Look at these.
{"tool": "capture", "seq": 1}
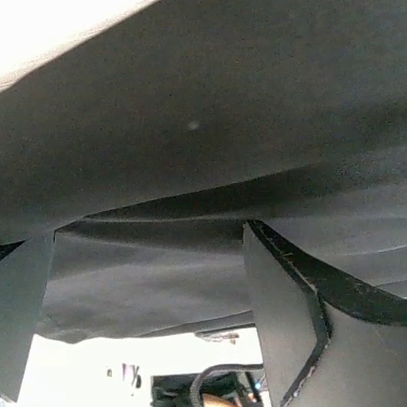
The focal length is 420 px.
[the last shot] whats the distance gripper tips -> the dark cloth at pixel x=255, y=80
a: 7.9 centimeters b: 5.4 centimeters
a
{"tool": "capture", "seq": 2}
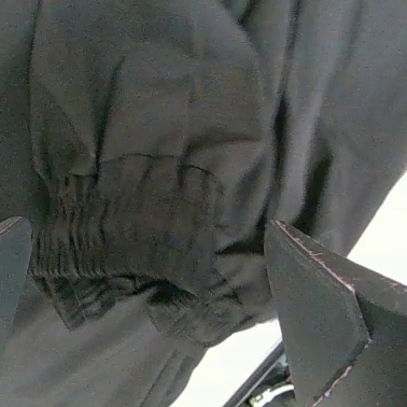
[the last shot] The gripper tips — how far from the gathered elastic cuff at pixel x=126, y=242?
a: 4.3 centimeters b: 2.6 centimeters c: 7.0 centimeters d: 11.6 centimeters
a
